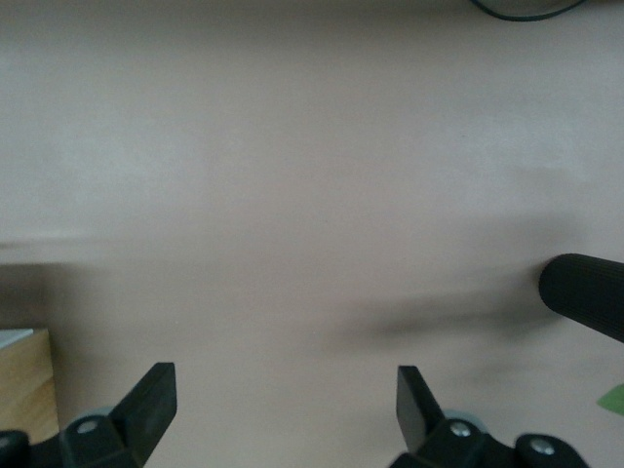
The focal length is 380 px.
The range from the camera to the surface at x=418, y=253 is 57 centimeters.
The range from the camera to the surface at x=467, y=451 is 10 centimeters.
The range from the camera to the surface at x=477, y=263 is 57 centimeters.
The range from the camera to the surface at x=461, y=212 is 57 centimeters.
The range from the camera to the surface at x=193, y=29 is 53 centimeters.
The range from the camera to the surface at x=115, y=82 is 53 centimeters.
